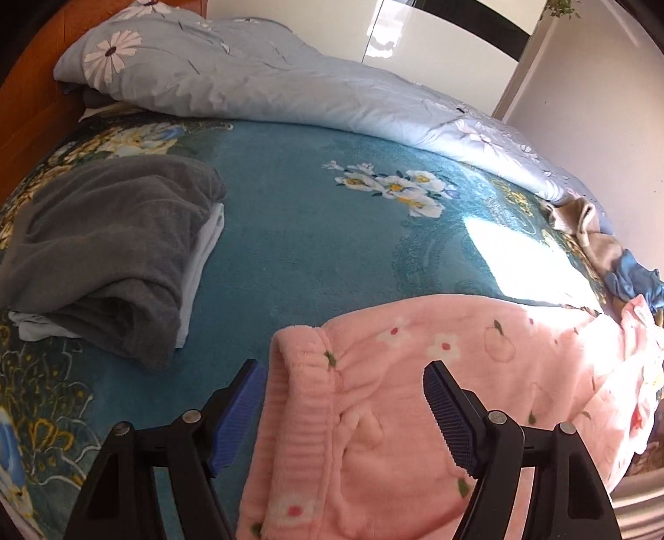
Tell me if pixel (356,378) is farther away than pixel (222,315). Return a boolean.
False
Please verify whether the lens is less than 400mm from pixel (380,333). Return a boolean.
True
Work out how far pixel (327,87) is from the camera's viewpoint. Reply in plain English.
519mm from the camera.
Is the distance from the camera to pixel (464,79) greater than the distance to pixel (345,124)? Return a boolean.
True
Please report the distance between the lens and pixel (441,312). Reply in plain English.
Its depth is about 214mm.
